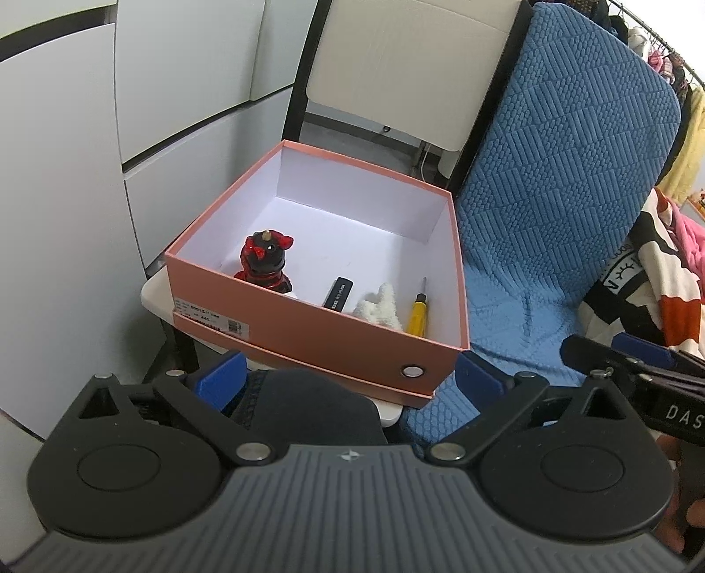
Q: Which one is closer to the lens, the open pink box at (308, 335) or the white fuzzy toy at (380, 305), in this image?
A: the open pink box
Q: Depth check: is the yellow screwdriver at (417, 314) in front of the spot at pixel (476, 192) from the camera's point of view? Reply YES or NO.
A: YES
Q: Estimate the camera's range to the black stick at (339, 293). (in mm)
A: about 479 millimeters
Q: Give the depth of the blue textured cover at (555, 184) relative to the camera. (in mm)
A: about 494 millimeters
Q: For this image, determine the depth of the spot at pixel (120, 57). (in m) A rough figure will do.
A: about 0.26 meters
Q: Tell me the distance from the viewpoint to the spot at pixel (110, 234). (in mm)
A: about 398 millimeters
